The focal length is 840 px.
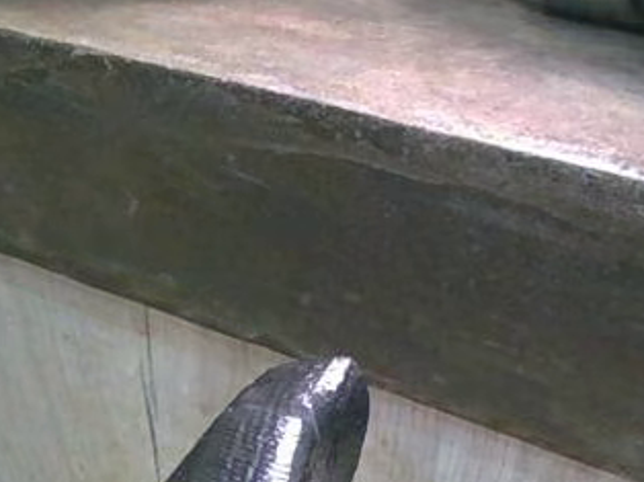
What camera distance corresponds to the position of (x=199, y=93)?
0.213 meters

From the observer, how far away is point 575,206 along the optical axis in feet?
0.555

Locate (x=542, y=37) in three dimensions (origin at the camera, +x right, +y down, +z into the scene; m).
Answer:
(0.067, -0.061, 0.250)

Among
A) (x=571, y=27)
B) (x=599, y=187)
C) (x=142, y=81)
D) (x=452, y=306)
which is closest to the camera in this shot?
(x=599, y=187)

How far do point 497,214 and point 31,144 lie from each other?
142 mm

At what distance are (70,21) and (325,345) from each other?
115 mm

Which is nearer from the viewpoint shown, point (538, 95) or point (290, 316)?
point (538, 95)

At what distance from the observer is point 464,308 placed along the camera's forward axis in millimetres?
196

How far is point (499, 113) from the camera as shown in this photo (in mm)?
192

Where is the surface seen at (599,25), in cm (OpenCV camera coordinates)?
(8.9, -6.9, 26.3)

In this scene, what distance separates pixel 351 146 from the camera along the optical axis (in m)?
0.194

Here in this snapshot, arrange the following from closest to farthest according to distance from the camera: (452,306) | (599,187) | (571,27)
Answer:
(599,187)
(452,306)
(571,27)

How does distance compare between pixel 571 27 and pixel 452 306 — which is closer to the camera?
pixel 452 306

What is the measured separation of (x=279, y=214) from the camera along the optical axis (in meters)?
0.215

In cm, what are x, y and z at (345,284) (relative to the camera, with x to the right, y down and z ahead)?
(0.6, 1.1, 21.3)

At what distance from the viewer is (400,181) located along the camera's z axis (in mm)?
190

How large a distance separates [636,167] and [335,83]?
78 millimetres

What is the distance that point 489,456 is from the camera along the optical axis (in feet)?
0.788

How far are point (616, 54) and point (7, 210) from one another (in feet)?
0.622

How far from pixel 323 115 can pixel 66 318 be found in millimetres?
171

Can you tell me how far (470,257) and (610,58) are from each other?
0.280 feet

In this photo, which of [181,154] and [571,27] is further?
[571,27]

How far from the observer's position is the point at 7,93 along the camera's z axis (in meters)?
0.251
